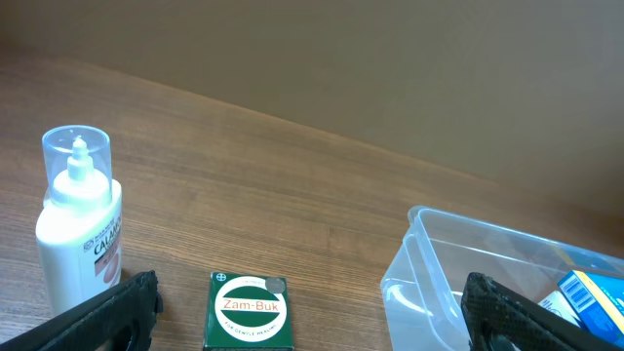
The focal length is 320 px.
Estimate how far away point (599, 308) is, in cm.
30.7
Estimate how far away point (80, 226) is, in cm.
16.7
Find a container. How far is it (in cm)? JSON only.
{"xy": [455, 245], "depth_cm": 31.8}
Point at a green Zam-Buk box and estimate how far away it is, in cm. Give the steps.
Pixel: (248, 315)
Edge pixels: (207, 311), (290, 311)
Span in the image = 290 - 207 = 83 px
Actual span ≈ 6.3 cm
Distance = focal length * actual span / span in the image = 320 * 6.3 / 83 = 24.3 cm
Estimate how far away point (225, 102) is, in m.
0.596
